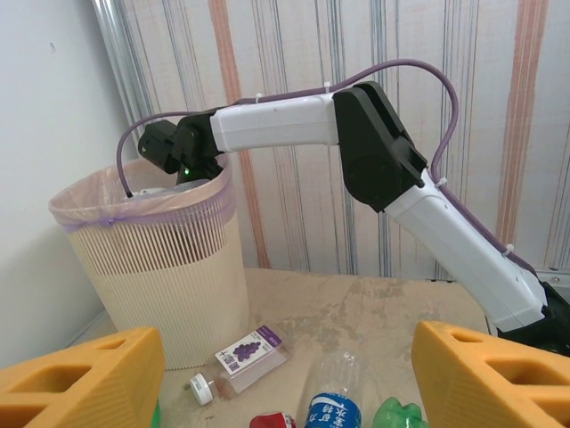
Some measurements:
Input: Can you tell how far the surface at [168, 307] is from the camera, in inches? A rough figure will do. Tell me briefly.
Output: Somewhere near 20 in.
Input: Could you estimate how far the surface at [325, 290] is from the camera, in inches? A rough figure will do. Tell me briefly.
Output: Estimated at 28 in.
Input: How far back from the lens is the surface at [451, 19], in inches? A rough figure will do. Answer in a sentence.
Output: It's roughly 22 in from the lens.
